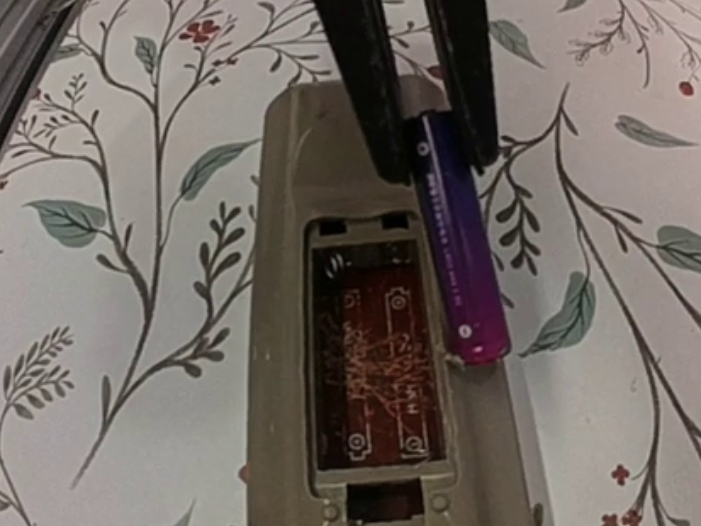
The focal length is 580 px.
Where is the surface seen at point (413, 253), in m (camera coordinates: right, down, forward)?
(0.012, -0.002, 0.114)

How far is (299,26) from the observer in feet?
0.656

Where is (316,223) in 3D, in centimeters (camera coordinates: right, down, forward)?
(-0.7, -0.8, 11.8)

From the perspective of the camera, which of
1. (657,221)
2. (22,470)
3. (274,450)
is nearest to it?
(274,450)

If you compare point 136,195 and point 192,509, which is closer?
point 192,509

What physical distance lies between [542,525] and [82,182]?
154 mm

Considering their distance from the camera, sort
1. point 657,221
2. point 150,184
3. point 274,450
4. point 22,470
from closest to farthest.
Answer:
point 274,450 → point 22,470 → point 657,221 → point 150,184

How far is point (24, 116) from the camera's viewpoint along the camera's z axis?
0.188m

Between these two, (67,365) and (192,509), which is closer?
(192,509)

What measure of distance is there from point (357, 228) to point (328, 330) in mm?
21

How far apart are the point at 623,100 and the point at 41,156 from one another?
19.1 centimetres

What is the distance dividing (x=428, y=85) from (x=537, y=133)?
0.043 meters

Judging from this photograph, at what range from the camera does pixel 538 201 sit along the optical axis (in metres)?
0.145

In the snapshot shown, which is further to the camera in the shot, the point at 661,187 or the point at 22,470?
the point at 661,187

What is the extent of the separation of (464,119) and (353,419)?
0.180 feet

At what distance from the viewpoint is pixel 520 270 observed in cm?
13.3

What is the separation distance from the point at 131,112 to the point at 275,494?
141 millimetres

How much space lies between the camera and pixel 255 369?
4.14 inches

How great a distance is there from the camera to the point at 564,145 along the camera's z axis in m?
0.156

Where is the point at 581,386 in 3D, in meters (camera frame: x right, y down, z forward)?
(0.049, 0.027, 0.115)

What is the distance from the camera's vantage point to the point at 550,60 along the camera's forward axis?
0.179 meters

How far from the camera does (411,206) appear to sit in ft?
0.378

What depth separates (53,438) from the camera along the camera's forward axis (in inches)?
4.66
